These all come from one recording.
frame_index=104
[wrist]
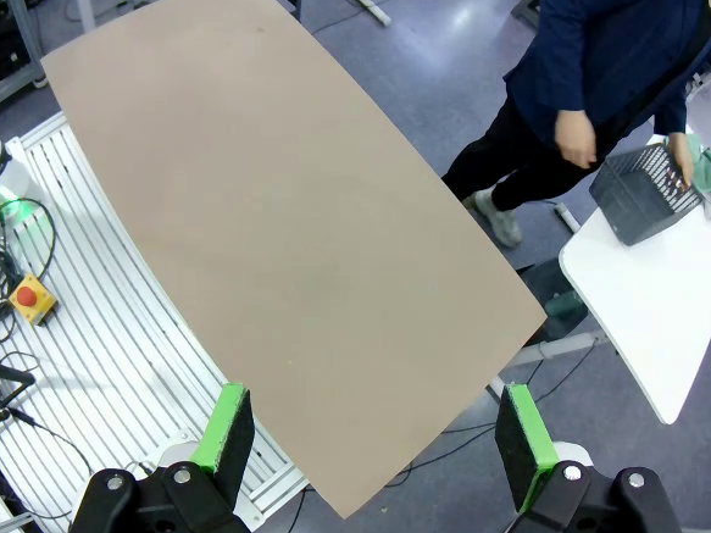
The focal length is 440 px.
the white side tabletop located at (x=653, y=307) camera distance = 103 cm
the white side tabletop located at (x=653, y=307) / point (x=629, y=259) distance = 15 cm
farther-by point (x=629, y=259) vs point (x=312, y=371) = 31 cm
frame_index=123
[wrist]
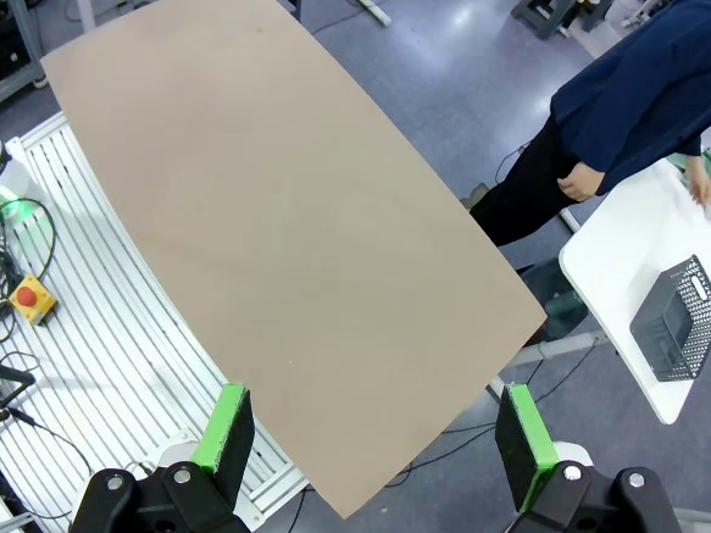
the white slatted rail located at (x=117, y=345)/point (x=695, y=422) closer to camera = the white slatted rail located at (x=117, y=345)
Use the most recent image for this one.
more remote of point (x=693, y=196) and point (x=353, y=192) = point (x=693, y=196)
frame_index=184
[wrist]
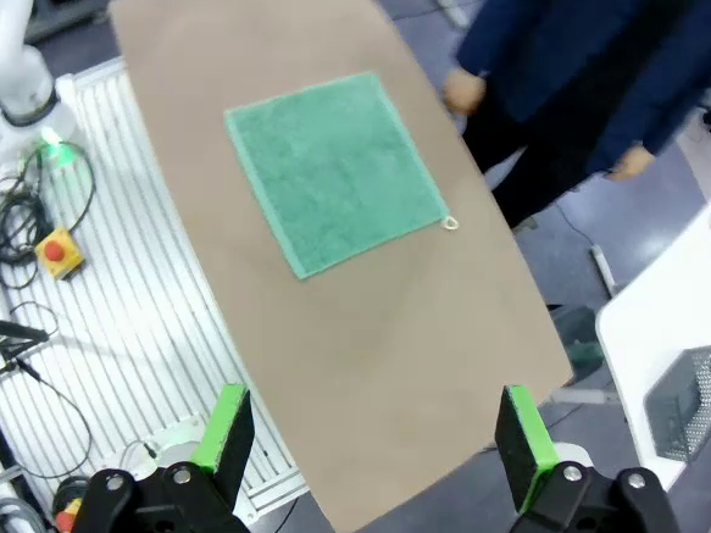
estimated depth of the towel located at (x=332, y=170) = 81 cm
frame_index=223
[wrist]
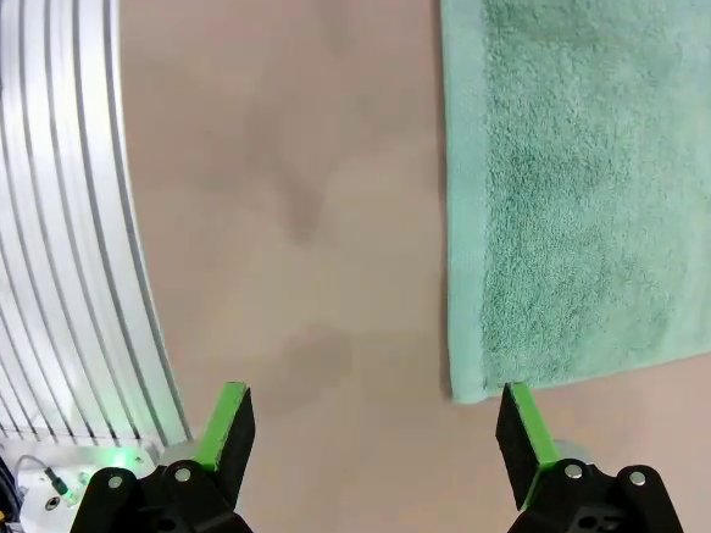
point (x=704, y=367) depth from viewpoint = 23 cm
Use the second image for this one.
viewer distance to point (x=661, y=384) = 96 cm
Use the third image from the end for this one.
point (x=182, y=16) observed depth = 91 cm
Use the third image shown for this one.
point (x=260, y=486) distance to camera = 78 cm
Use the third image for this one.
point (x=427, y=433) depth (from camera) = 75 cm
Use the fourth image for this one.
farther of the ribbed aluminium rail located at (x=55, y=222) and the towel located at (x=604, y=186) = the ribbed aluminium rail
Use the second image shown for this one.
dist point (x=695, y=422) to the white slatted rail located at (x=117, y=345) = 303 cm
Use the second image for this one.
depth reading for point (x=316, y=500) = 146 cm
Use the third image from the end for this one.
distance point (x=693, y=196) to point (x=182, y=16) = 163 cm
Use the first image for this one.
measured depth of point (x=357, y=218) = 86 cm
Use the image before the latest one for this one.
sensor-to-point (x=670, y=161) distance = 264 cm
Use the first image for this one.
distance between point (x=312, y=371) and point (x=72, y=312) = 52 cm
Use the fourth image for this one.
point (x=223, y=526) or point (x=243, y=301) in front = point (x=223, y=526)
